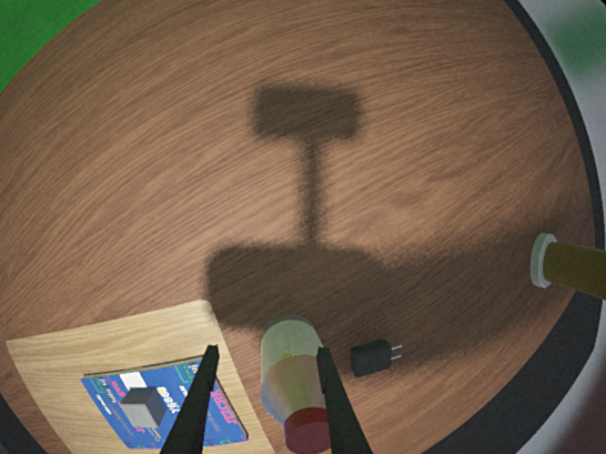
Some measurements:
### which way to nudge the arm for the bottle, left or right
Right, that's it.

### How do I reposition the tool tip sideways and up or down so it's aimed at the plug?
10.0 cm to the right and 9.8 cm down should do it.

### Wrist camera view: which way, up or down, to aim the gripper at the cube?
Direction: down.

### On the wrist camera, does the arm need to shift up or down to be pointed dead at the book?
That's a move down.

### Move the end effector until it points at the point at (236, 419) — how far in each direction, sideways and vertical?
The offset is 4.3 cm to the left and 18.4 cm down.

